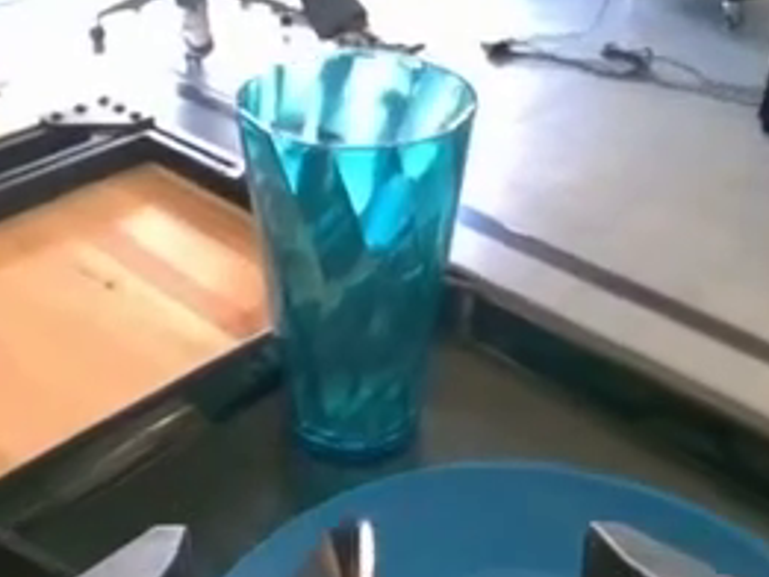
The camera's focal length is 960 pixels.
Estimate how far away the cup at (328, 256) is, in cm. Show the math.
True size ≈ 17.2 cm
Edges: (296, 435), (366, 52)
Size in pixels = √((366 − 296)² + (435 − 52)²) = 389 px
Depth = focal length × true size / size in pixels = 960 × 17.2 / 389 = 42.4 cm
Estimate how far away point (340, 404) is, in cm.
42.1
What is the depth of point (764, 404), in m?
0.448
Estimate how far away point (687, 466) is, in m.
0.430
